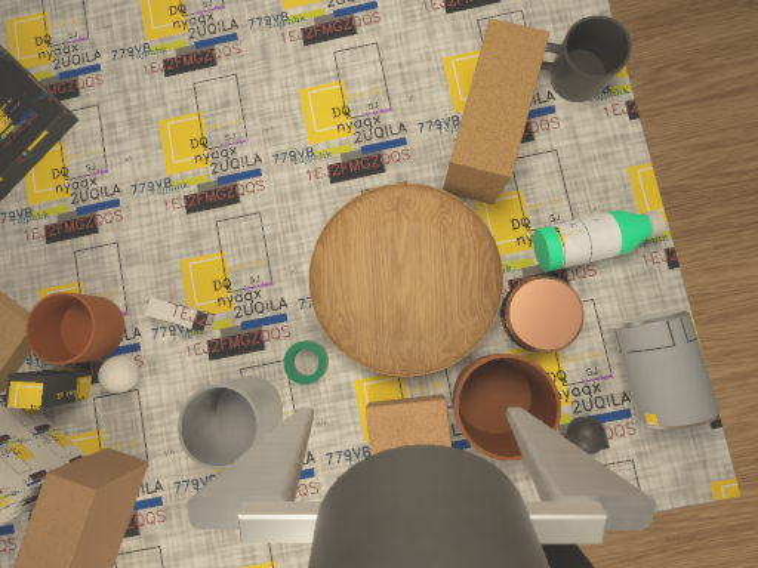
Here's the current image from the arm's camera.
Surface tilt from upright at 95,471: 0 degrees
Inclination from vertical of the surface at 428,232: 88 degrees
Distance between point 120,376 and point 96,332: 56 millimetres
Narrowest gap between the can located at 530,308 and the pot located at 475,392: 16 millimetres
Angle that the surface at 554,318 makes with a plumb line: 90 degrees
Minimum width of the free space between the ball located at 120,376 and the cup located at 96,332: 12 millimetres
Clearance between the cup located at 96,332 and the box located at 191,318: 40 millimetres
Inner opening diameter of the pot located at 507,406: 95 millimetres
